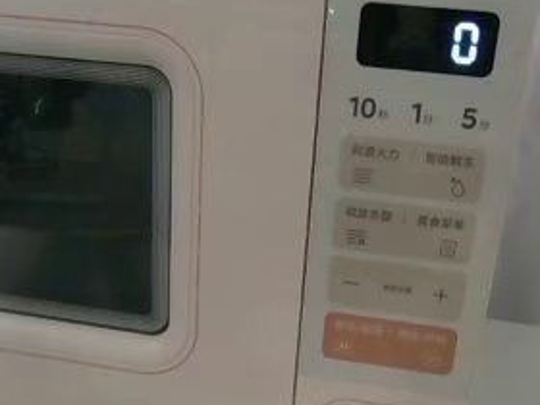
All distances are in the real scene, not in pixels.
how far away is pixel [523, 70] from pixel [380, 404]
About 15.8 cm.
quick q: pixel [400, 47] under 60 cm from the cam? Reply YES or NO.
YES.
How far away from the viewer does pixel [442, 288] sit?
About 32.2 cm.
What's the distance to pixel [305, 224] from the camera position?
About 32.9 cm.
